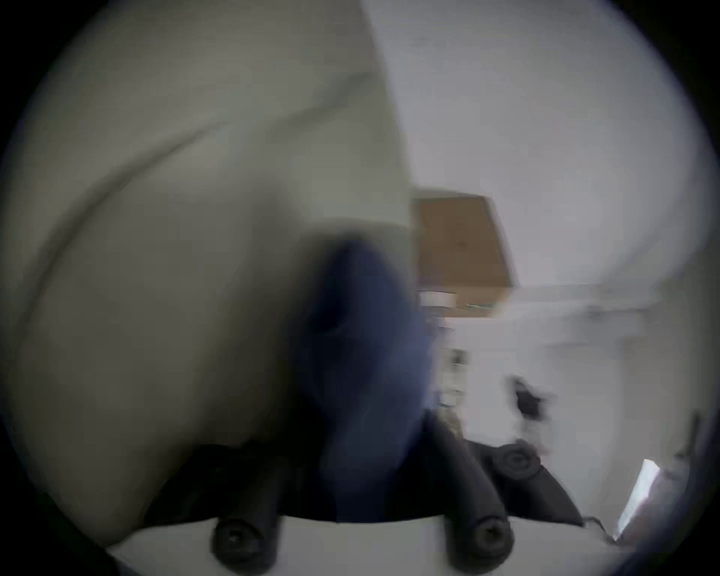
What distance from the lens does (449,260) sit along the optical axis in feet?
3.449

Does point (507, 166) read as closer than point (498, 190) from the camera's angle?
Yes

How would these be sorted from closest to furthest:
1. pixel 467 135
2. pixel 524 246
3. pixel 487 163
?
pixel 467 135, pixel 487 163, pixel 524 246

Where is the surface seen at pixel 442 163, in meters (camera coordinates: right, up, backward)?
(0.431, 0.660, -0.941)

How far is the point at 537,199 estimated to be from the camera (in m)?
0.941

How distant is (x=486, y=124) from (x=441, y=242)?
675mm

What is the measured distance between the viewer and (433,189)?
111.9cm

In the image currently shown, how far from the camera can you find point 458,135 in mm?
771

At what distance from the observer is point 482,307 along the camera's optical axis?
1.077 m

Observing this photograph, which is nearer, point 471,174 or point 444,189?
point 471,174

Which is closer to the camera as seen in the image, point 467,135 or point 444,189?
point 467,135

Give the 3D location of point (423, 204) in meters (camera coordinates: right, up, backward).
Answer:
(0.402, 0.537, -1.245)

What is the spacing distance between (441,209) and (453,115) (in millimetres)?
593

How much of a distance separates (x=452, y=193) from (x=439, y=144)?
344 mm

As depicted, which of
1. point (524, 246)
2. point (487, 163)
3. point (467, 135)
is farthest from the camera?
point (524, 246)

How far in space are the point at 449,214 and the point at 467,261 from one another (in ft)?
1.119

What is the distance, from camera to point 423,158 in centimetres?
93.5

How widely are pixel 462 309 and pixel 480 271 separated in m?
0.266

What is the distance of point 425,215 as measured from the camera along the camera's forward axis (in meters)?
1.208

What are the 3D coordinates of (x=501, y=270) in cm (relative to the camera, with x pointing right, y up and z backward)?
(71.7, 9.2, -93.5)

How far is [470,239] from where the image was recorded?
106.2 cm

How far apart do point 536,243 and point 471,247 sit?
0.775 meters

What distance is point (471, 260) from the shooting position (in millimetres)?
1012
